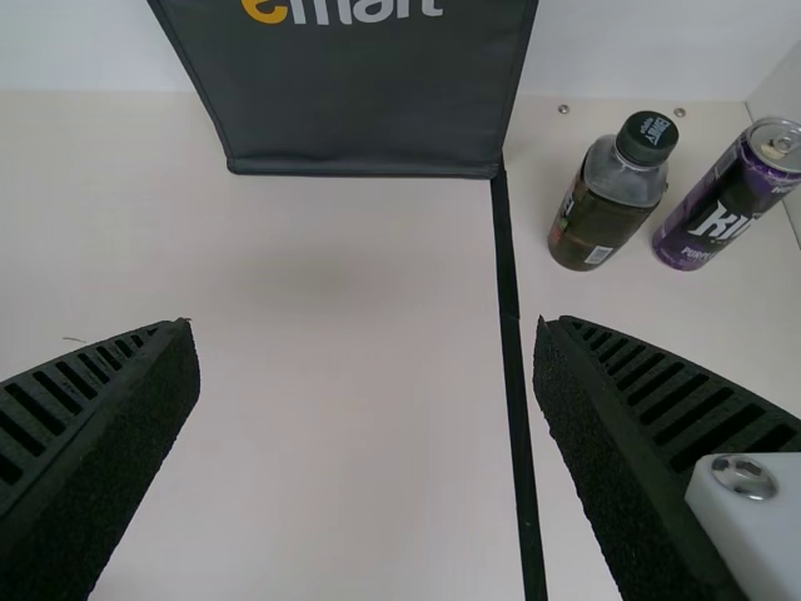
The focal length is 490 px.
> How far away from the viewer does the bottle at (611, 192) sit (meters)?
0.386 m
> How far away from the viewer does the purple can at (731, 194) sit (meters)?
0.395 m
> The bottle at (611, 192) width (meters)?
0.067 m
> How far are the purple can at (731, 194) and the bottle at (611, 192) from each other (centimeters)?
10.3 cm
